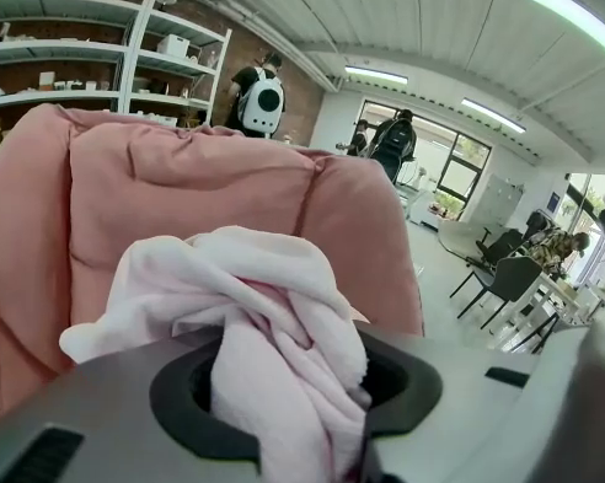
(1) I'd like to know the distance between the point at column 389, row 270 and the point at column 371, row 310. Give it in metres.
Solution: Close to 0.055 metres.
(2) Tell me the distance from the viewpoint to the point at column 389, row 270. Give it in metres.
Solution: 0.235 metres.
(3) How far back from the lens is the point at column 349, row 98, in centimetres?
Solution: Roughly 439.6 centimetres from the viewpoint.
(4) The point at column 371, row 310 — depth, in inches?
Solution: The camera is 8.9 inches from the point at column 371, row 310.
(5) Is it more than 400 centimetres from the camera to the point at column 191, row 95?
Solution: no
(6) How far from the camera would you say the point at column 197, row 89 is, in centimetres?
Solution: I'd estimate 193.8 centimetres.
